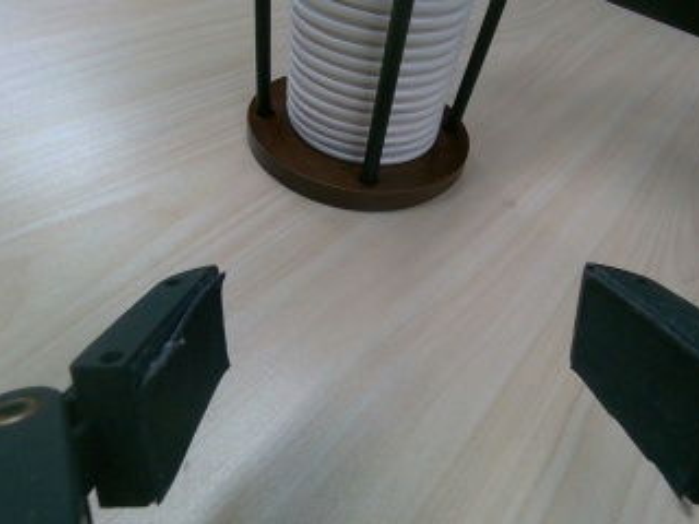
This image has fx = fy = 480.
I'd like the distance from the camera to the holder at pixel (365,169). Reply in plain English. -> 19.4 cm from the camera.
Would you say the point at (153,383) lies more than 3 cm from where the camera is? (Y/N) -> Y
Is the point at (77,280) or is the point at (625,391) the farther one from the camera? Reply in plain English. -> The point at (77,280) is the more distant one.
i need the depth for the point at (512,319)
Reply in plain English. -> About 17.7 cm.
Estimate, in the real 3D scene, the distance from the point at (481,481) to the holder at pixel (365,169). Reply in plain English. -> That's roughly 12.1 cm.
